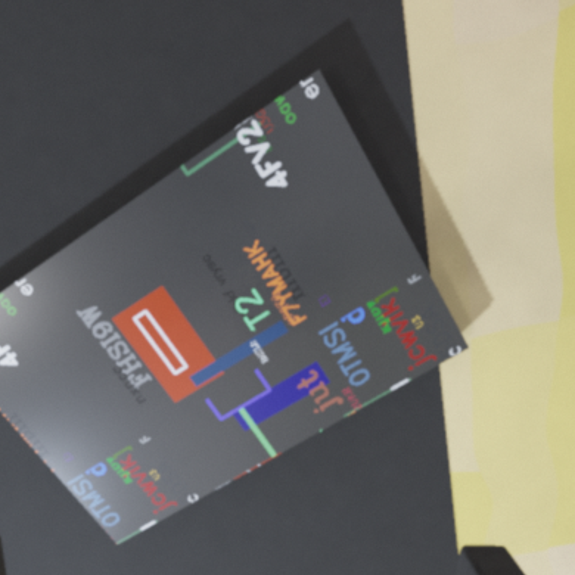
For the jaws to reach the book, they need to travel 0.3 inches to the left, 1.0 inches up and 3.9 inches forward.
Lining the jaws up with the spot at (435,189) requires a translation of 3.1 inches to the right and 2.9 inches up.
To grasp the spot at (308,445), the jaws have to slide right.
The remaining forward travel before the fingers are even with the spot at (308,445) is 4.4 inches.
